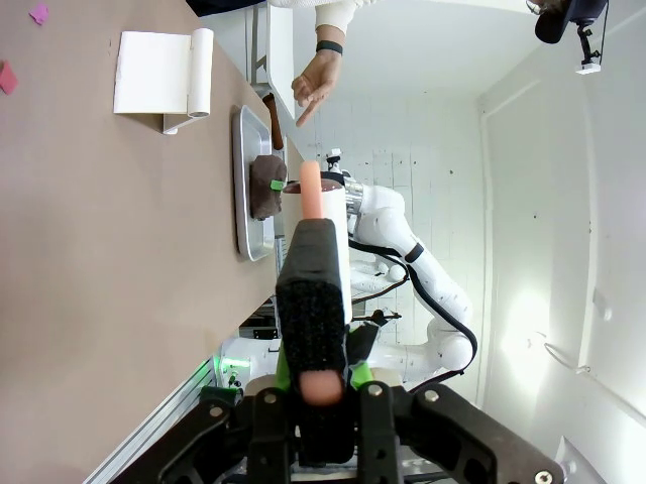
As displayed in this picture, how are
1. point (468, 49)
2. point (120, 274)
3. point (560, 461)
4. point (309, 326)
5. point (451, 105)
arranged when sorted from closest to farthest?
point (309, 326), point (120, 274), point (560, 461), point (468, 49), point (451, 105)

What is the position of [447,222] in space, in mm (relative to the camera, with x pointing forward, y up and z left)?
(4145, 453, -1395)

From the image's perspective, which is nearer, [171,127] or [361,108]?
[171,127]

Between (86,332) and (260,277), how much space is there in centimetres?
72.3

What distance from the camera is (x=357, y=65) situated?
3.279 meters

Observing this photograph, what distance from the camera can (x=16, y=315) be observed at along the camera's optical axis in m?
0.199

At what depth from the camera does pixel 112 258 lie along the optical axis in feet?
1.107

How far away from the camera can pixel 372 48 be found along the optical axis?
2.899m

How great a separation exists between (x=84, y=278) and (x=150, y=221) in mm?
148

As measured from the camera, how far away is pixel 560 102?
7.185ft

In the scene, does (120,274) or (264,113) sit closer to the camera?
(120,274)

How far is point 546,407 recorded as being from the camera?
96.34 inches

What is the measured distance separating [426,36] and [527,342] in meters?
2.814

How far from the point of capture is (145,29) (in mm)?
360

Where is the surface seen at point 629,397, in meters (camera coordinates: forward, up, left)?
(1.459, -0.778, -1.698)

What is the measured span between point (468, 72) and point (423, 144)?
3.634ft

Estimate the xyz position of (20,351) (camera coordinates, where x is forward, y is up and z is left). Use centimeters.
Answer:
(19.8, -6.8, 23.3)

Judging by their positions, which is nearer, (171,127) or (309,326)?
(309,326)

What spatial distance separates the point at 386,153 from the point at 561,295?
8.475 ft

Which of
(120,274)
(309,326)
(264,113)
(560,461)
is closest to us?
(309,326)

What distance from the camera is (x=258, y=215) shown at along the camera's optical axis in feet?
2.865

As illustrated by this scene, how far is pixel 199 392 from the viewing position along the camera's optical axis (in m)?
0.869

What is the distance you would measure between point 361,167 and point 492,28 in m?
2.248
